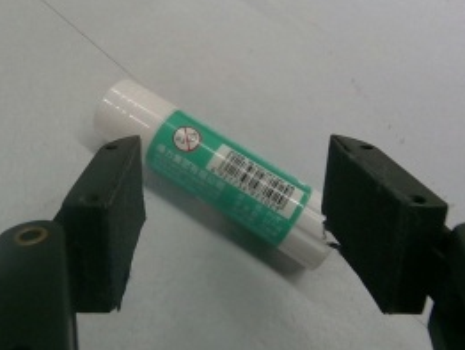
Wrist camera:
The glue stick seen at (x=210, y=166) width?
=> 0.023 m
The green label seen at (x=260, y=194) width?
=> 0.022 m
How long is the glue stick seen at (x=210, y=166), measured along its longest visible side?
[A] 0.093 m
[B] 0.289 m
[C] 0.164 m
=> A
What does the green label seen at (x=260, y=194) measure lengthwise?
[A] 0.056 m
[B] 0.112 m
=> A
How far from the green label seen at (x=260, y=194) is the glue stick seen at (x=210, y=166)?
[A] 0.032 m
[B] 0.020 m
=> B
